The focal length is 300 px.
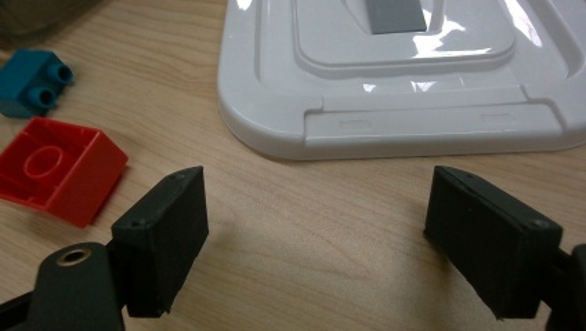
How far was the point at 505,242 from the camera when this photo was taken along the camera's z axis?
61 mm

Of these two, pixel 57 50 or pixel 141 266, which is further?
pixel 57 50

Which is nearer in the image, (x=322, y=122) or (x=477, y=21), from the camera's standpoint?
(x=322, y=122)

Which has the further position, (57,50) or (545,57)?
(57,50)

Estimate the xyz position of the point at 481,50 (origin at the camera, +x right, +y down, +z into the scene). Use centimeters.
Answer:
(8.2, -5.0, 12.9)

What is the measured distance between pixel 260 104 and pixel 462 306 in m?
0.098

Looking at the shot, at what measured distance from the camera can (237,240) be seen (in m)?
0.105

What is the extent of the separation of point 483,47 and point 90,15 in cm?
22.0

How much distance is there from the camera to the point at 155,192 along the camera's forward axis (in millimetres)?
72

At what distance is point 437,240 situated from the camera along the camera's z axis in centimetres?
9.3

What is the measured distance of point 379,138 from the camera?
0.366 ft

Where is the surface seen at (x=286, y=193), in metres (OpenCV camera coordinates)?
(-0.002, 0.011, 0.113)

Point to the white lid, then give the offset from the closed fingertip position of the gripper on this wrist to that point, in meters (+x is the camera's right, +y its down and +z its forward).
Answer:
(427, 124), offset (0.042, -0.022, 0.000)

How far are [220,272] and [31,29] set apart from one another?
0.586 ft

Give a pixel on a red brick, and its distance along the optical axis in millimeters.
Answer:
(58, 168), 101 millimeters

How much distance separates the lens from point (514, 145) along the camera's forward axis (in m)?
0.112

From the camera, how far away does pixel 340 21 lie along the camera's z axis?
0.478ft

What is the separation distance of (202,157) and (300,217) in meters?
0.048

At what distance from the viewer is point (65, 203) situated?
0.317 feet
